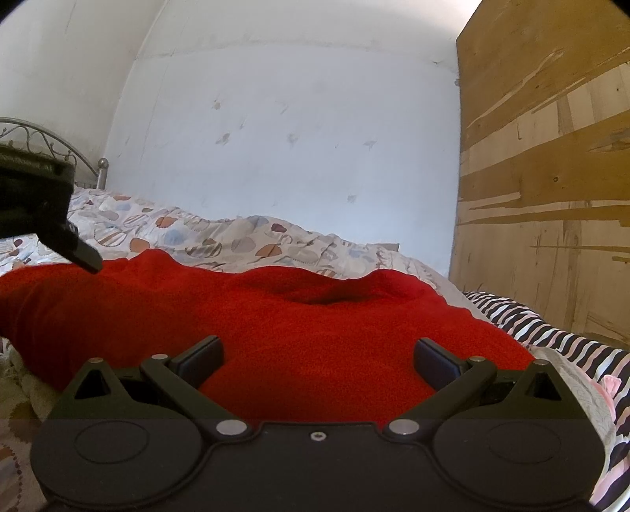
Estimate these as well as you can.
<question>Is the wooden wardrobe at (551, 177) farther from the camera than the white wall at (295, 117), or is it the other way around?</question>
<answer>white wall</answer>
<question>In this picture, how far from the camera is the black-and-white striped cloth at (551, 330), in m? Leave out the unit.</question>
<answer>0.4</answer>
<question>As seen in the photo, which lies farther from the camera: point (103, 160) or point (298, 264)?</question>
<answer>point (103, 160)</answer>
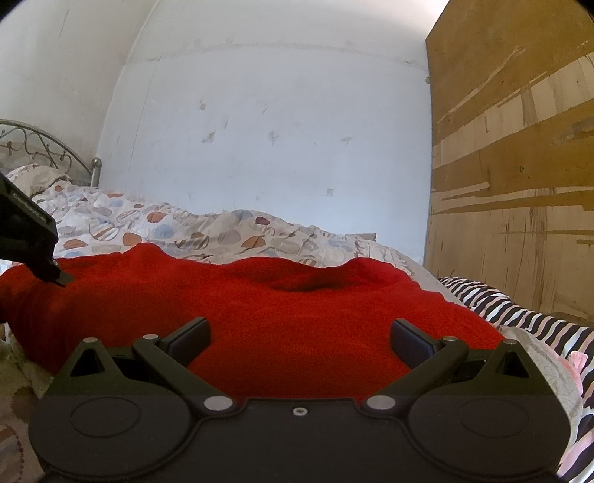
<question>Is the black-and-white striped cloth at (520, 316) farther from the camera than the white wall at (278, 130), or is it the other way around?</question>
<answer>white wall</answer>
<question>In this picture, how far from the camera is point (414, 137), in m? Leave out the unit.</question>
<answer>1.5</answer>
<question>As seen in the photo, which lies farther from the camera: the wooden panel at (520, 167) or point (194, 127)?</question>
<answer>point (194, 127)</answer>
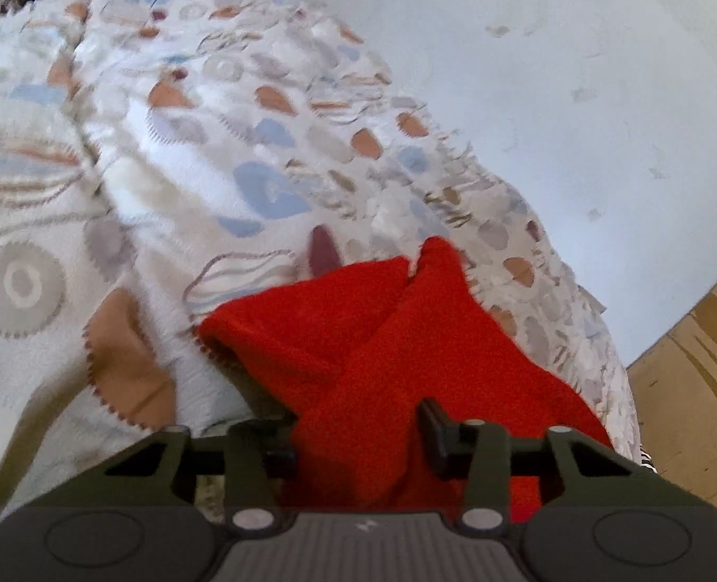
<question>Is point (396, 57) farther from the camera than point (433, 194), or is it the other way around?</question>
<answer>point (396, 57)</answer>
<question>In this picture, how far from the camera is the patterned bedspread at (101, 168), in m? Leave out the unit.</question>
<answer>0.2</answer>
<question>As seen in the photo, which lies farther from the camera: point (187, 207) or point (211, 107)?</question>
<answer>point (211, 107)</answer>
